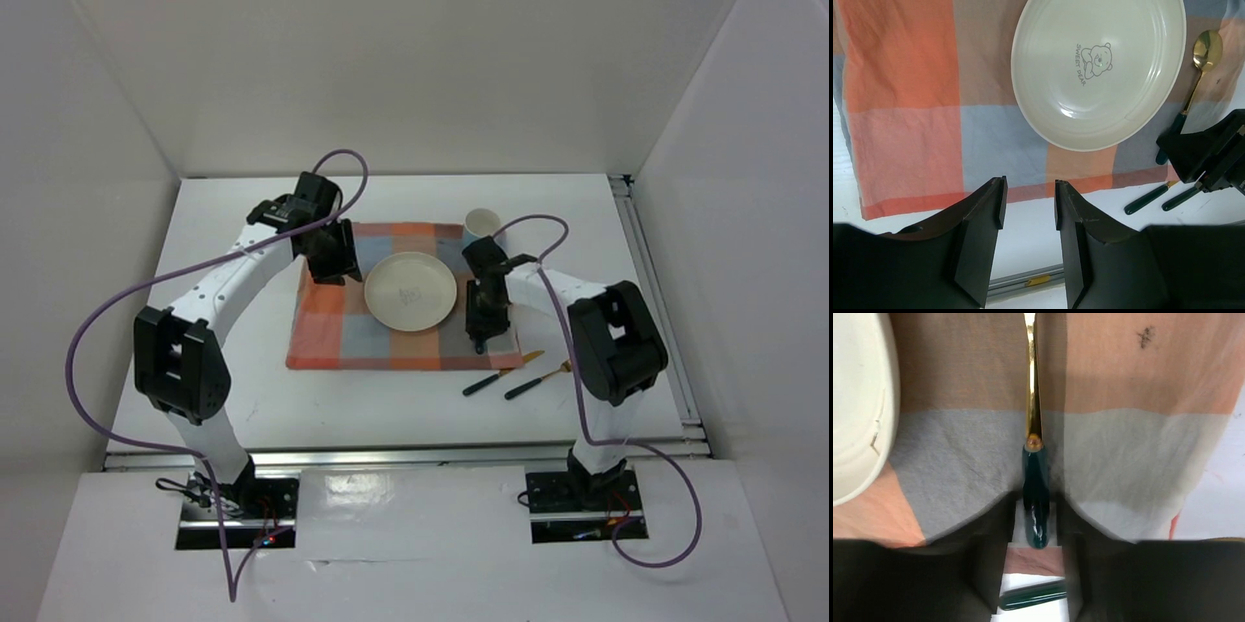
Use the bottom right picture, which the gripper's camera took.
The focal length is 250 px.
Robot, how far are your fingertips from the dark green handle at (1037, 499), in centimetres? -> 1.9 cm
